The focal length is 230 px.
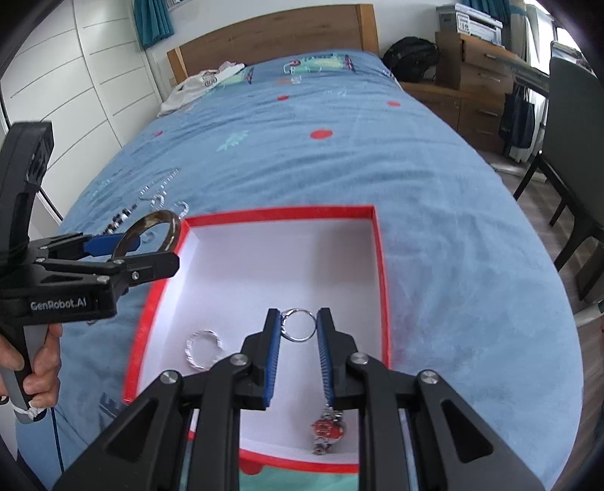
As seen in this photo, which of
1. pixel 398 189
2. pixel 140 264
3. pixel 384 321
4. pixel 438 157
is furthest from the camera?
pixel 438 157

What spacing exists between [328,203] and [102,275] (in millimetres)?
236

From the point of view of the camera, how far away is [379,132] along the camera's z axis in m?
0.374

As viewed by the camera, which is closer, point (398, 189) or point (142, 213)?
point (398, 189)

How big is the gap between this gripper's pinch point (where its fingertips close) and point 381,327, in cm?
6.1

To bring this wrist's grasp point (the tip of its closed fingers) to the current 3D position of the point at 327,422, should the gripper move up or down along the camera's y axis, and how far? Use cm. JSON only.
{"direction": "down", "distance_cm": 8.0}

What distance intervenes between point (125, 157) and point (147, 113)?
117.9cm

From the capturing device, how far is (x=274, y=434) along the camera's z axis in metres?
0.135

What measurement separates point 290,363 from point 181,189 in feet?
1.136

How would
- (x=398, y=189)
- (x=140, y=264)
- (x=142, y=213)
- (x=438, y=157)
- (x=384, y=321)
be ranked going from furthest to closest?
(x=142, y=213), (x=438, y=157), (x=398, y=189), (x=384, y=321), (x=140, y=264)

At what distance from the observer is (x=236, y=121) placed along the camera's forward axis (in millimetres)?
556

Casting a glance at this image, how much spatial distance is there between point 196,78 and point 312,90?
3.250ft

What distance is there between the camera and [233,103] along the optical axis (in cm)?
73.7

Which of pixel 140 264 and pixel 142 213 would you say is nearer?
pixel 140 264

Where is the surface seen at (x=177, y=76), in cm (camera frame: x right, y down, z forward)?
(-99.6, -145.8, 128.2)

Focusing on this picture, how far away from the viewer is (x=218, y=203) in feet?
1.010

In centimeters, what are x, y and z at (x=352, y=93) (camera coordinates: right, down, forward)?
(17.0, -50.7, 59.2)

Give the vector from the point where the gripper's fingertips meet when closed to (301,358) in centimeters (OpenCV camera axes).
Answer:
(0.1, 4.5, 4.0)

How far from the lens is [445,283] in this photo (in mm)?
173

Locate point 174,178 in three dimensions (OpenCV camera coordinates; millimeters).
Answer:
(-245, -150, 396)

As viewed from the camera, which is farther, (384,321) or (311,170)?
(311,170)

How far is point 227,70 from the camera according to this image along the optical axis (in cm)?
103.2

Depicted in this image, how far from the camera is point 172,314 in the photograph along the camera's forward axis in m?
0.213

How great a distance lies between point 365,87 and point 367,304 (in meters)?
0.814

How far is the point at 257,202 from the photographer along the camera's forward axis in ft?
0.961

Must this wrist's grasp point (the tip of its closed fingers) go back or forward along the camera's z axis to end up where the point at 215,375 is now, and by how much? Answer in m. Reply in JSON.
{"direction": "back", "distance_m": 0.064}

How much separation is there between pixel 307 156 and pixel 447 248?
24.9 cm
